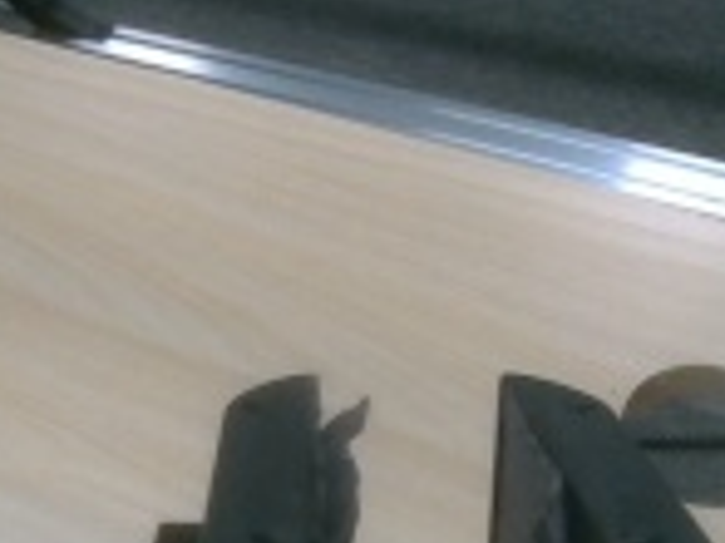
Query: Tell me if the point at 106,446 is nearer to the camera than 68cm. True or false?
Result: True
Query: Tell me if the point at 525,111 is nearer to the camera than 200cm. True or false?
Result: True
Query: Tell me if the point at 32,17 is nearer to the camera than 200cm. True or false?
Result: True
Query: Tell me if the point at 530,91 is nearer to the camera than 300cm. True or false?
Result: True
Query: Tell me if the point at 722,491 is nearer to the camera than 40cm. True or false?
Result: True
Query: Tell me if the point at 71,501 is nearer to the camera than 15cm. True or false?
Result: False
